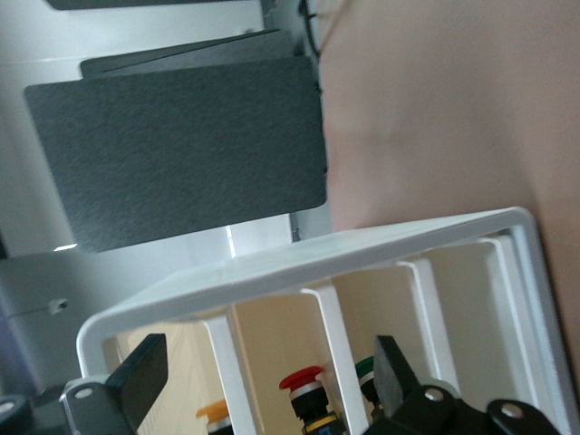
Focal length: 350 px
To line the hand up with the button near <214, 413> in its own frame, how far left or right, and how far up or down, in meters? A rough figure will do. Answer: 0.05 meters to the left, 0.09 meters down
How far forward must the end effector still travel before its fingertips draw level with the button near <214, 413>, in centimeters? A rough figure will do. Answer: 8 centimeters
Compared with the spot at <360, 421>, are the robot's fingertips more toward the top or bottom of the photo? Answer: top
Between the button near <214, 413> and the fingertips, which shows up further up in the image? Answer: the fingertips
